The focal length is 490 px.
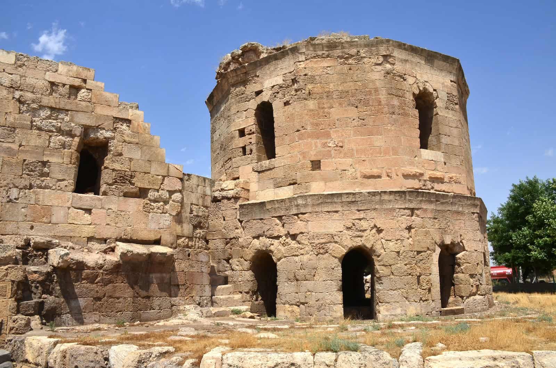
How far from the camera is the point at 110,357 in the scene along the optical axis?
670cm

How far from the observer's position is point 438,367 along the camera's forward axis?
18.5 feet

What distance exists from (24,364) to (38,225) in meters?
2.97

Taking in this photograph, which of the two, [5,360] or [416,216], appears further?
[416,216]

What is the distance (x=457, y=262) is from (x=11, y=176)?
33.7ft

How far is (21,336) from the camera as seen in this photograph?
8.12 meters

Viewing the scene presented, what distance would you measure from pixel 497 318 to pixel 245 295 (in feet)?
18.9

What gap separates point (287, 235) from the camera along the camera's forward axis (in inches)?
463

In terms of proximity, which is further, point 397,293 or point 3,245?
point 397,293

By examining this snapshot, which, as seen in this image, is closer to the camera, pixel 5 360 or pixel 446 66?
pixel 5 360

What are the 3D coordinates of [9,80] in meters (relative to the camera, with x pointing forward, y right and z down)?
(9.98, -5.47, -2.10)

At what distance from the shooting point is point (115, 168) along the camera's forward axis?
1082 cm

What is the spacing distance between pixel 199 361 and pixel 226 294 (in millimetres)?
6279

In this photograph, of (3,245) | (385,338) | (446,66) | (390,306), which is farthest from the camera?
(446,66)

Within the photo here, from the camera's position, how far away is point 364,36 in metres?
12.7

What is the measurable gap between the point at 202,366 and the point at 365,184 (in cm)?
671

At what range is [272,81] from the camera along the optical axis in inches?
514

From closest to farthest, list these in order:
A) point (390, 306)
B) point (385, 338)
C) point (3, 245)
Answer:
point (385, 338)
point (3, 245)
point (390, 306)

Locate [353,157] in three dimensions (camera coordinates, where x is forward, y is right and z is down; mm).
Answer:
(11859, 1820, -651)

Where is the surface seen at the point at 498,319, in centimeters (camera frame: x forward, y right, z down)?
(959, 432, 265)

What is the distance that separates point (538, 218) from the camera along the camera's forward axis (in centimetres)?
2631

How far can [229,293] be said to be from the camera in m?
12.5

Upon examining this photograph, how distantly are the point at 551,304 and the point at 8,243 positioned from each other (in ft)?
50.2
